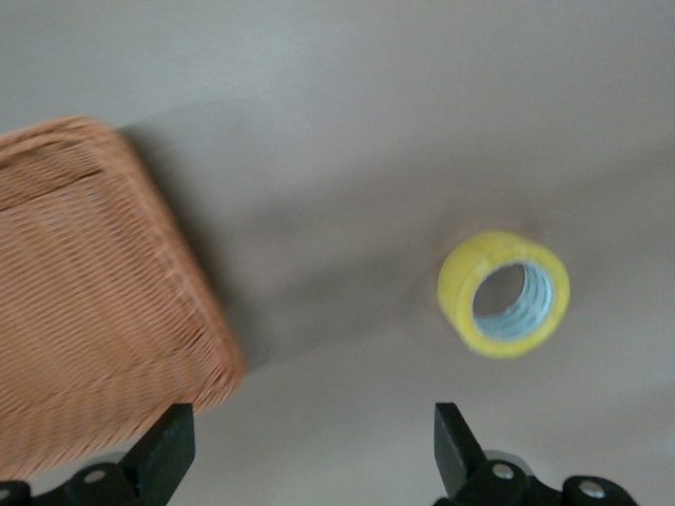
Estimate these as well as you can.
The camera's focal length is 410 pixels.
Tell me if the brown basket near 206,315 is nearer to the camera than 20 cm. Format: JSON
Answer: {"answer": false}
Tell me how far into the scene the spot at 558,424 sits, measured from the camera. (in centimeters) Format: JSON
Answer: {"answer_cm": 47.4}
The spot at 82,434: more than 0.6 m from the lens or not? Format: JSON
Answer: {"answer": false}
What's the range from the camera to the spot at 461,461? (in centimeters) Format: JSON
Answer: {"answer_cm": 11.5}
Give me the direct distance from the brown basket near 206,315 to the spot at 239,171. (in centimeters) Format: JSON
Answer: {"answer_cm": 12.4}
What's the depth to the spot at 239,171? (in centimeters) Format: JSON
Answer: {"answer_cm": 34.7}
